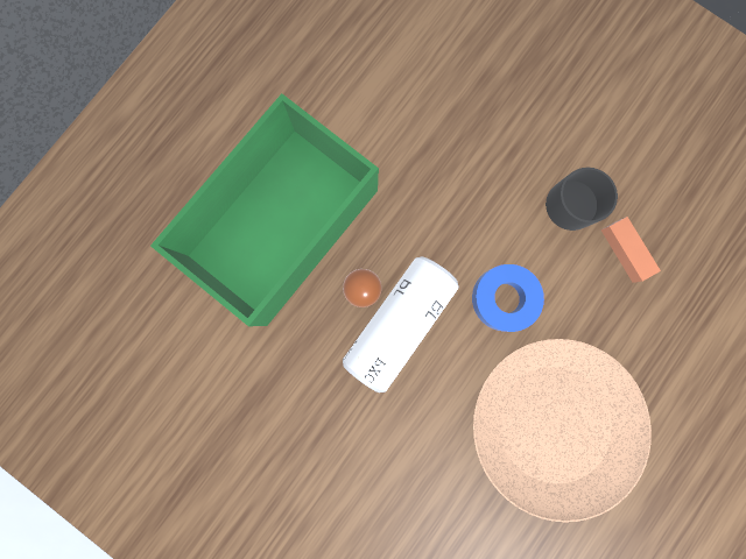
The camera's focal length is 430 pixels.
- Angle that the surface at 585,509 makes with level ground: 36 deg
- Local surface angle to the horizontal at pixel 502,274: 0 deg
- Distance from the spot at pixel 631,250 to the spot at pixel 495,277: 6 in
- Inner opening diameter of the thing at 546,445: 7 in
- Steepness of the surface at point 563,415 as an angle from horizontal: 0 deg
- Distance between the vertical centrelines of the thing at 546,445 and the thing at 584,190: 9 in
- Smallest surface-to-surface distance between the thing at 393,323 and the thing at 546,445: 3 in
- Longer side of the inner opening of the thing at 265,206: 7 in
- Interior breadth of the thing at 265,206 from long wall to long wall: 4 in
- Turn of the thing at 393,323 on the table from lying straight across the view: 54 deg
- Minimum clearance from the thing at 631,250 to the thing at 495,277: 4 in
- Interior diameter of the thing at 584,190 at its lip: 2 in
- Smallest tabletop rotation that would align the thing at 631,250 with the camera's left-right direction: 62 deg
